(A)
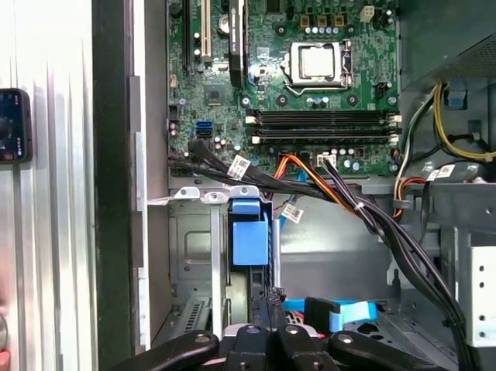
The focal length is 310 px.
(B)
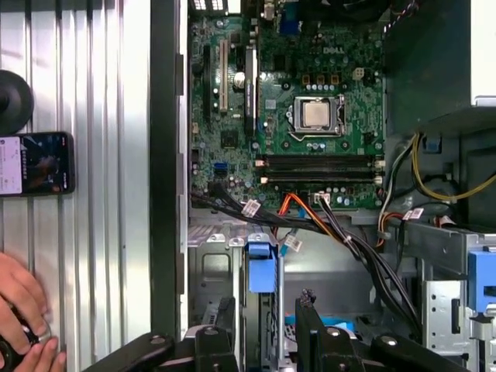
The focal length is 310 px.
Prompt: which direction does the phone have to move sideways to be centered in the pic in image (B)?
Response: right

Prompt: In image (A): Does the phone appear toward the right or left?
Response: left

